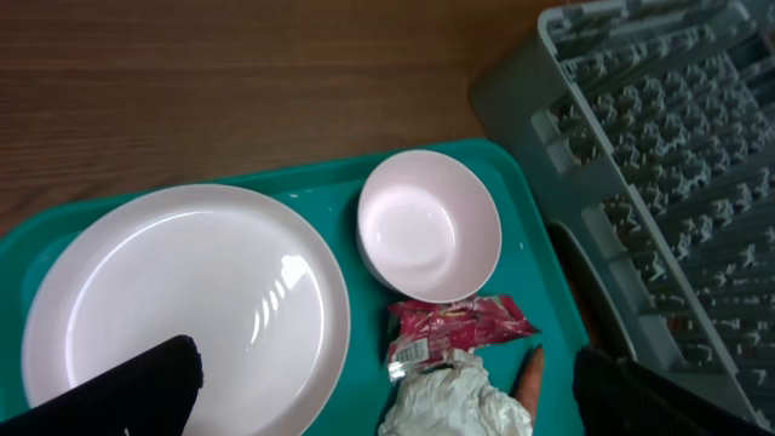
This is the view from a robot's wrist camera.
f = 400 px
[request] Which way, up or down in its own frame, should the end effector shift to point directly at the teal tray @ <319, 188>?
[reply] down
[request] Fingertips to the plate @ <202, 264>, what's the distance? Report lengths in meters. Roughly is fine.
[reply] about 0.22 m
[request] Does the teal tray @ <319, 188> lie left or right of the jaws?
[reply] left
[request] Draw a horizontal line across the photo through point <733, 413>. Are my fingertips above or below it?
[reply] above
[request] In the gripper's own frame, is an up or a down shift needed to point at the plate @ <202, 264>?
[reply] down
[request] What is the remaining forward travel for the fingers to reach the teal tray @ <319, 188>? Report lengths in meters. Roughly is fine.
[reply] about 0.23 m
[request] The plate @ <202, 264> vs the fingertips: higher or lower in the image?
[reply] higher
